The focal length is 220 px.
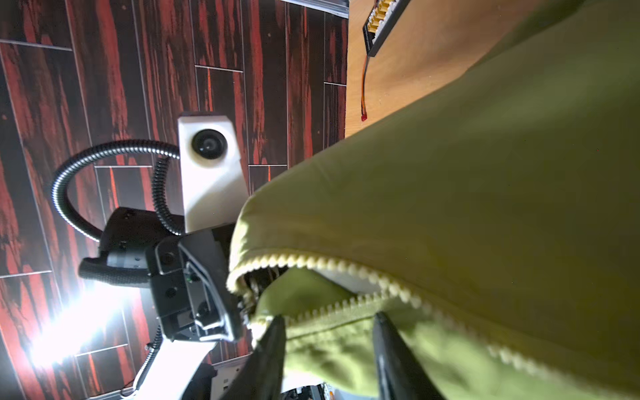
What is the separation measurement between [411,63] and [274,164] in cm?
42.9

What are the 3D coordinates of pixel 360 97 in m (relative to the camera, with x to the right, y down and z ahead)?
(0.084, -0.230, 0.545)

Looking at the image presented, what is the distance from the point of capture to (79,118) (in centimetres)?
49.4

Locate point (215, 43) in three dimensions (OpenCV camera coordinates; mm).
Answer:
(-275, -359, 555)

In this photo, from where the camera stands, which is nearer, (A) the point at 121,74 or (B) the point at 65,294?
(A) the point at 121,74

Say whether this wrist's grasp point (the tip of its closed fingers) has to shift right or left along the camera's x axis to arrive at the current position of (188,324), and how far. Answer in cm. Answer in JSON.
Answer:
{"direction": "left", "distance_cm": 9.6}

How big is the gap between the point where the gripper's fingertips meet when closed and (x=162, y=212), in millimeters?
186

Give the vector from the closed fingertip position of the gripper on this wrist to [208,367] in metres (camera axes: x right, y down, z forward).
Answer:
(-0.190, 0.208, 0.269)

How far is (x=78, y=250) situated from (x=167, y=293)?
626mm

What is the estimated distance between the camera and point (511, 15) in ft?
0.78

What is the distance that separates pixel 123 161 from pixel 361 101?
1.928ft

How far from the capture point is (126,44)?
498 mm

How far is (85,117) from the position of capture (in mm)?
497

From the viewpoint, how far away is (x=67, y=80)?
18.75 inches

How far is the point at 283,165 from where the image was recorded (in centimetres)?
67.1

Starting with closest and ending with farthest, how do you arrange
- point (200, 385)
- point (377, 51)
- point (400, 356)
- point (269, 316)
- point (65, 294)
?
point (400, 356), point (269, 316), point (200, 385), point (377, 51), point (65, 294)

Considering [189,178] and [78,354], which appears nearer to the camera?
[189,178]

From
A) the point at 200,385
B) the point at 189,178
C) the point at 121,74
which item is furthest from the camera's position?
the point at 121,74

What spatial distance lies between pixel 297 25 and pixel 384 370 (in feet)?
2.43

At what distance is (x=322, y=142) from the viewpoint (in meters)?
0.70

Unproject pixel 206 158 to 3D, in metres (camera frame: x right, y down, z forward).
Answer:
(-0.080, -0.024, 0.149)

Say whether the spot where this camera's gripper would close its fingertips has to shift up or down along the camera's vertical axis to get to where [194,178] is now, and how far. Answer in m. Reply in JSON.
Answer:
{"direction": "up", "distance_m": 0.063}

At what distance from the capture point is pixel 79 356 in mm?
580

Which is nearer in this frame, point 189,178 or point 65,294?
point 189,178

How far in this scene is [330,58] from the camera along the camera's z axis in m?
0.66

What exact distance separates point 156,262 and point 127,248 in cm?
7.4

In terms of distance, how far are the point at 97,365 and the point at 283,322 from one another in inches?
34.63
